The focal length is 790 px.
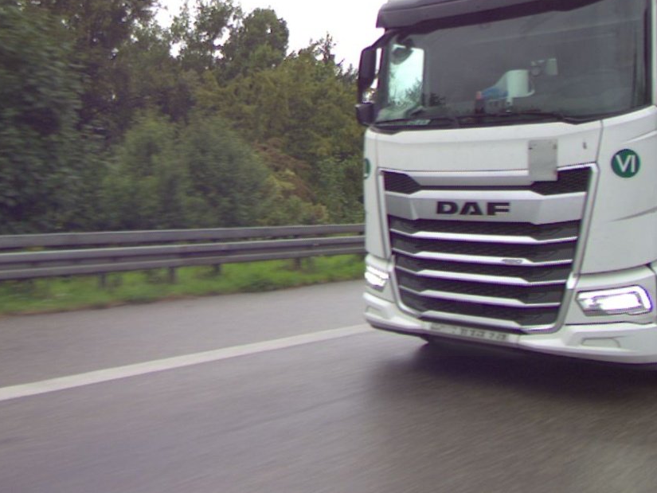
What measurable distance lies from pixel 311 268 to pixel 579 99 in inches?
324

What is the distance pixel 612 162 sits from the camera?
6234 mm

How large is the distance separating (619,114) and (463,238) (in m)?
1.51

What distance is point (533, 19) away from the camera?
26.9ft

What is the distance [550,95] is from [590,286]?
1441 millimetres

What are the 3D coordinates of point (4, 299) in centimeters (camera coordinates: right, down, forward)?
(-393, 65, 915)

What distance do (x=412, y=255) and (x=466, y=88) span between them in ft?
6.70

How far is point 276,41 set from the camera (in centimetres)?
4993

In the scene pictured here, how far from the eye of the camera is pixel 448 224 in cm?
704

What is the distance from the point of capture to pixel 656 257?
6.27 meters

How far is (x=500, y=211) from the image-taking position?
6.65 meters

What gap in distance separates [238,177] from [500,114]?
1281 centimetres

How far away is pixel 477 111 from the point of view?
702 centimetres

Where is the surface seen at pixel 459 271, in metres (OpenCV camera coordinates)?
(1.03, 0.18, 6.96)

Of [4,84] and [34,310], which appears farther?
[4,84]

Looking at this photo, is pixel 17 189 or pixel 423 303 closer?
pixel 423 303

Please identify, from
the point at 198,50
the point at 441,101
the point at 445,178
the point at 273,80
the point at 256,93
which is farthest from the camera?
the point at 198,50

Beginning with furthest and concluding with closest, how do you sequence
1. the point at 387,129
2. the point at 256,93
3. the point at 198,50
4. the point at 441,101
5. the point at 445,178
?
the point at 198,50
the point at 256,93
the point at 441,101
the point at 387,129
the point at 445,178

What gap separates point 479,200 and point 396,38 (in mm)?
1584

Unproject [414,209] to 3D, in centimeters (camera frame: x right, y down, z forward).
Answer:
(71, -31, 716)

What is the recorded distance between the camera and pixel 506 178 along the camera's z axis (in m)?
6.63

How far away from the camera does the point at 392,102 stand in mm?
7812

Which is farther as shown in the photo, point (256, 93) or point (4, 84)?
point (256, 93)
